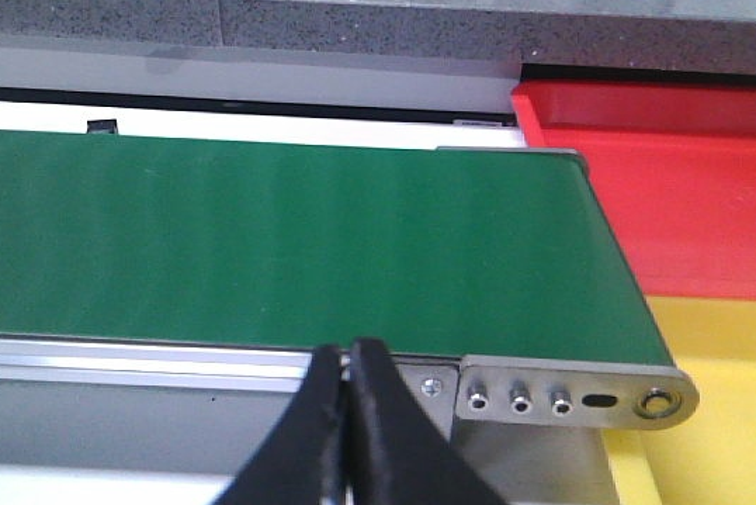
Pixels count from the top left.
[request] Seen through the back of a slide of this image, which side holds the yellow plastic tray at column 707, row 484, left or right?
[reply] left
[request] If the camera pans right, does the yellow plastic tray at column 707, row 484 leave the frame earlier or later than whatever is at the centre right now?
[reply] later
